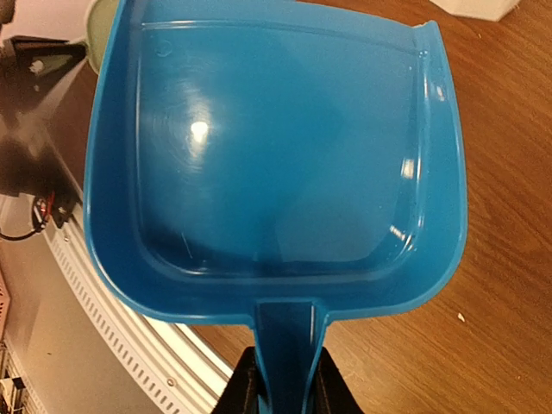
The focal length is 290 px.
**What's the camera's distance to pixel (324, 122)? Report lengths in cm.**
9.7 centimetres from the camera.

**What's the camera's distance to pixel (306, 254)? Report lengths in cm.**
9.6 centimetres from the camera.

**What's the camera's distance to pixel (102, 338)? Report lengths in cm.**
32.7 centimetres from the camera.

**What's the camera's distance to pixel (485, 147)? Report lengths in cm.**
23.2 centimetres from the camera.

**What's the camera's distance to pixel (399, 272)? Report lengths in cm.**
9.5 centimetres from the camera.

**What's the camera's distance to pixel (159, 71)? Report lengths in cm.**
8.7 centimetres from the camera.

